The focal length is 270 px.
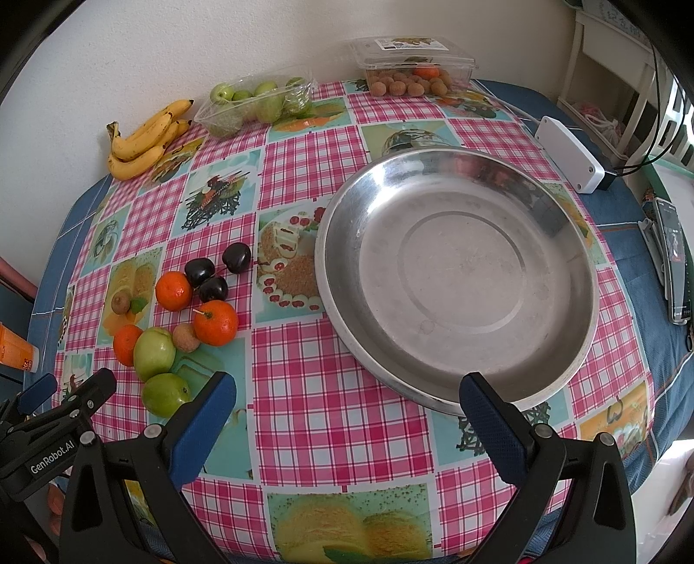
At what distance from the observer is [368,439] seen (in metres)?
0.159

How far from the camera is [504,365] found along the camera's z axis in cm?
16.3

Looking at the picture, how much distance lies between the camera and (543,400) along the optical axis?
0.121 m

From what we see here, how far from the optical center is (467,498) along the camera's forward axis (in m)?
0.128

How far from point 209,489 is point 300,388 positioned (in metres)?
0.119

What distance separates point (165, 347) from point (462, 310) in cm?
23.4

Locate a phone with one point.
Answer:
[672,260]

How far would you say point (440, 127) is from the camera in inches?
10.67

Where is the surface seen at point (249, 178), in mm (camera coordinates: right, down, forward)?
(-113, -141, 276)

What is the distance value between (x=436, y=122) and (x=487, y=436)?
348 millimetres

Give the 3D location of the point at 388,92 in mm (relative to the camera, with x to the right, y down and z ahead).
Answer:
(66, -321, 320)

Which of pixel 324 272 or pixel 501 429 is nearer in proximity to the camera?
pixel 501 429

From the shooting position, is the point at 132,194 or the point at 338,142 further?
the point at 132,194

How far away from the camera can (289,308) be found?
0.204 metres

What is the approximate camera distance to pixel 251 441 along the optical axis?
0.165 metres

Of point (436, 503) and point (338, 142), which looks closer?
point (436, 503)

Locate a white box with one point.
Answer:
(568, 154)

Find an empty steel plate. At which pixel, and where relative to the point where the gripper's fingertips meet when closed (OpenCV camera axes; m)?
[456, 278], offset (0.085, -0.052, 0.066)

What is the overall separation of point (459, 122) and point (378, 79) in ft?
0.536

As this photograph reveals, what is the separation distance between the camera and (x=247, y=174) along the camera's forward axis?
0.279m
